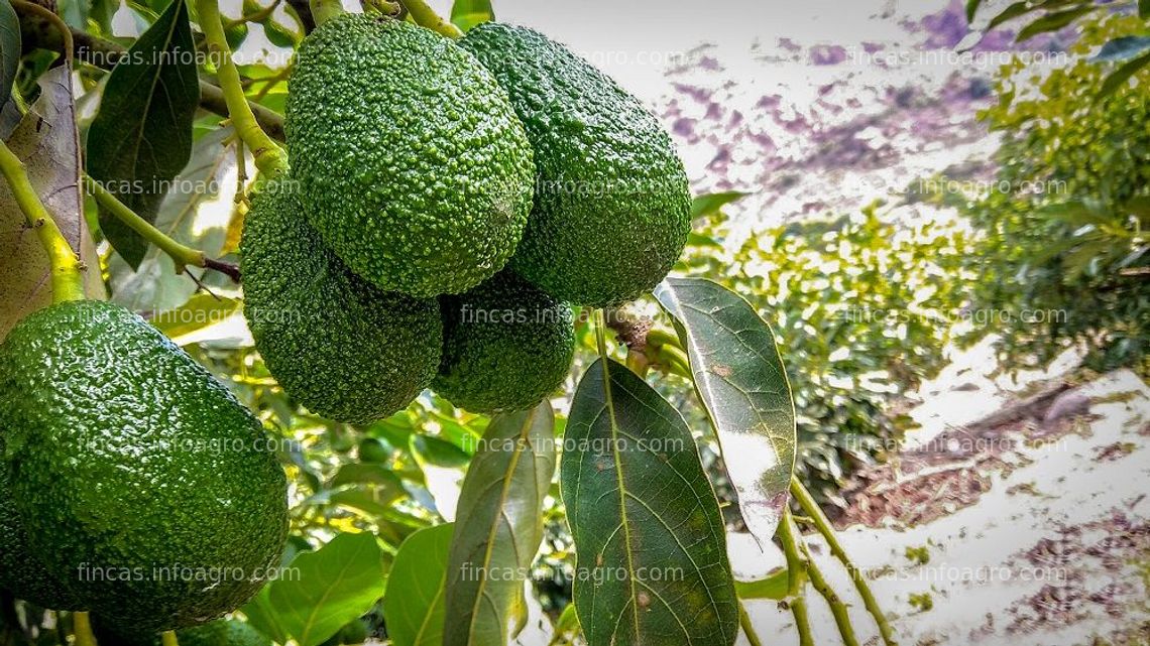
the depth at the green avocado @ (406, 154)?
13.0 in

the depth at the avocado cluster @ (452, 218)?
13.1 in

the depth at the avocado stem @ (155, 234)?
16.3 in

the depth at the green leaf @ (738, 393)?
15.7 in

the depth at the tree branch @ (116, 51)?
18.6 in

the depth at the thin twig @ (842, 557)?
19.5 in

